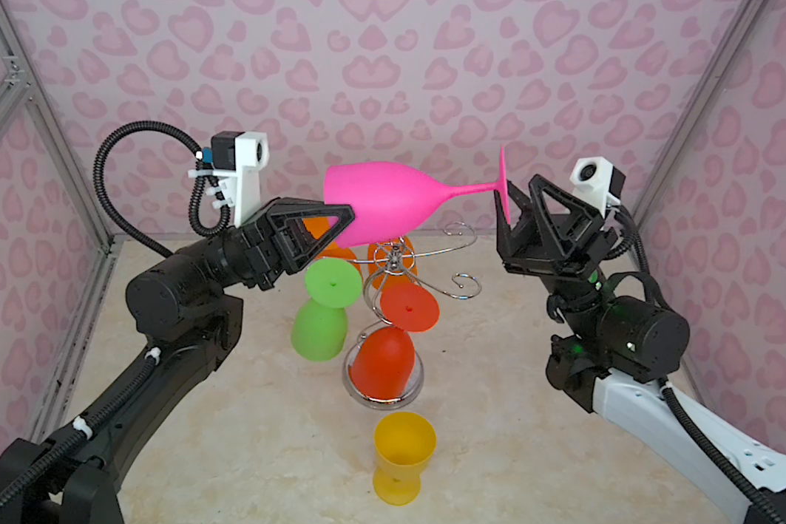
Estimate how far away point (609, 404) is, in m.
0.575
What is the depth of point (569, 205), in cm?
52.4
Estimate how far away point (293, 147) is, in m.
1.091
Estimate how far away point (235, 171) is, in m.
0.513
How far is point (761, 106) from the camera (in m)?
0.900
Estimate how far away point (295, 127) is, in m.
1.062
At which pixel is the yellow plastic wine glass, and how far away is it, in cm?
(404, 443), 82.2 cm
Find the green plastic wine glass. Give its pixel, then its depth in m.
(332, 284), 0.713 m
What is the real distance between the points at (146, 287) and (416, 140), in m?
0.715
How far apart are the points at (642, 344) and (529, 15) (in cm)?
64.4
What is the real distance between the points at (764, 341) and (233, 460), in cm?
89.1
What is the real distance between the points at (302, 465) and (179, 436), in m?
0.215
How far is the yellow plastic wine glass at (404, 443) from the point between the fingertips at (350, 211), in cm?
43.7
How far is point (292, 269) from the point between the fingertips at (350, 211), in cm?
8.0
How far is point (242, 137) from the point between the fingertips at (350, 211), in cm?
12.1
